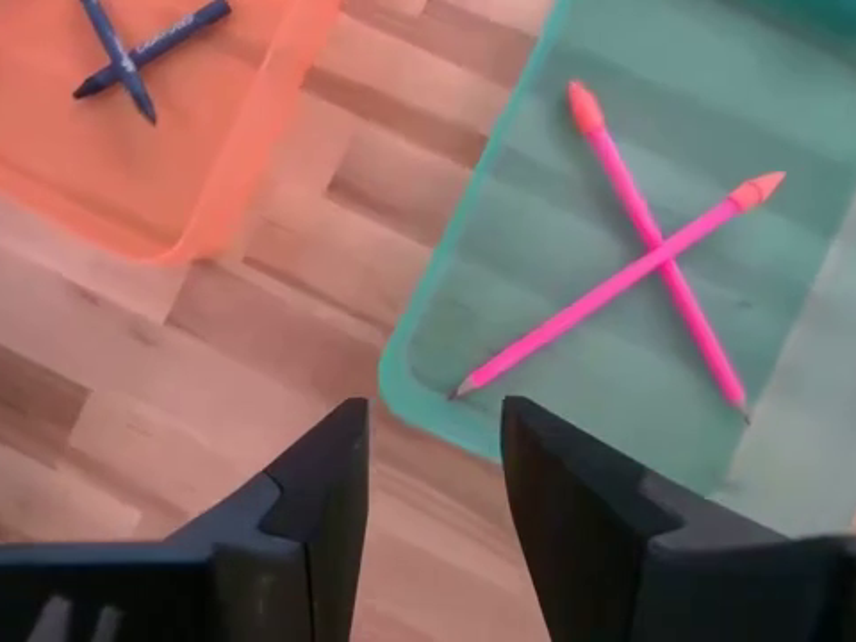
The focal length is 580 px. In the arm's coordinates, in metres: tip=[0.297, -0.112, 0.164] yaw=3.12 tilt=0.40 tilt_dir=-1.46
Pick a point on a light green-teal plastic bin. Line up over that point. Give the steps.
Light green-teal plastic bin: pixel (519, 232)
Spot straight below the gripper: (429, 374)
Gap right in the picture ≈ 0.044 m
Gap up in the picture ≈ 0.070 m
Picture right, in the arm's axes = (cos(yaw), sin(yaw)) = (cos(3.12), sin(3.12)) = (-1.000, 0.022)
Picture up, in the arm's axes = (-sin(yaw), cos(yaw)) = (-0.022, -1.000)
Move = gap right * picture right + gap up * picture up = 0.044 * (-1.000, 0.022) + 0.070 * (-0.022, -1.000) = (-0.046, -0.069) m
Target = tip + move = (0.297, -0.112) + (-0.046, -0.069) = (0.251, -0.181) m
Length of the move = sqrt((-0.046)^2 + (-0.069)^2) = 0.083 m
Already lined up (within 0.02 m)? 0.083 >= 0.02, so no
